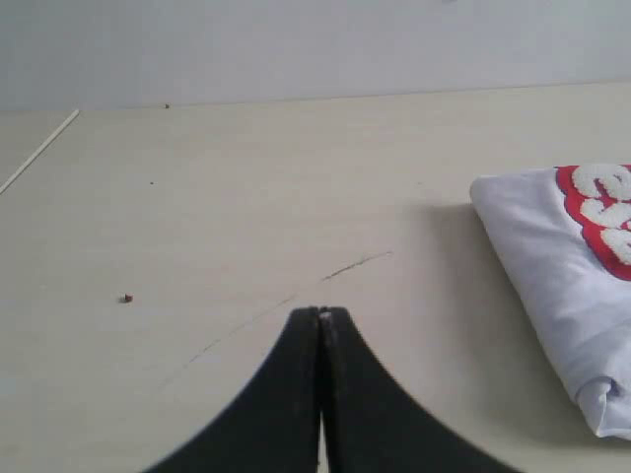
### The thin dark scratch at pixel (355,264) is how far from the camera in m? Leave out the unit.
0.394

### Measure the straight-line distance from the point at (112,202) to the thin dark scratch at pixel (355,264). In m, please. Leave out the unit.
0.264

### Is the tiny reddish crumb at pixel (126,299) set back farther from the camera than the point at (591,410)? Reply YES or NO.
YES

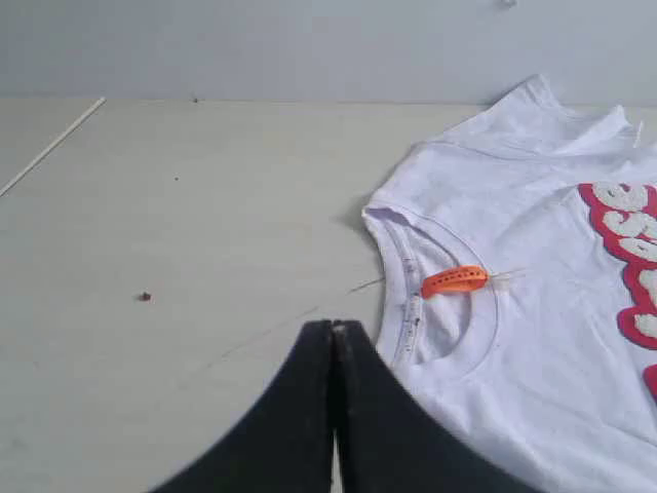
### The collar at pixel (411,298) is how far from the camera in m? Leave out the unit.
0.373

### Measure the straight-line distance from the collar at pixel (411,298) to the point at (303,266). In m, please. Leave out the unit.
0.090

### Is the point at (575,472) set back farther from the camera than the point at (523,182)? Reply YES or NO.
NO

